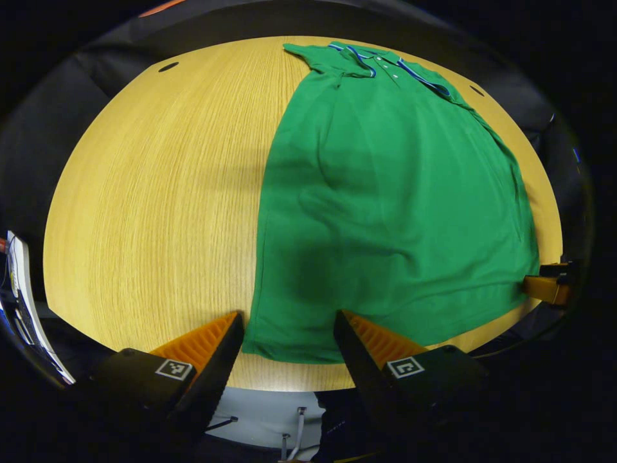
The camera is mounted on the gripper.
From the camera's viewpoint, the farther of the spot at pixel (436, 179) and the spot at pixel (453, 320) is the spot at pixel (436, 179).
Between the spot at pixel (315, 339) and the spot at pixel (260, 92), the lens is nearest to the spot at pixel (315, 339).
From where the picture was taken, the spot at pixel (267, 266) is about 6 inches away.
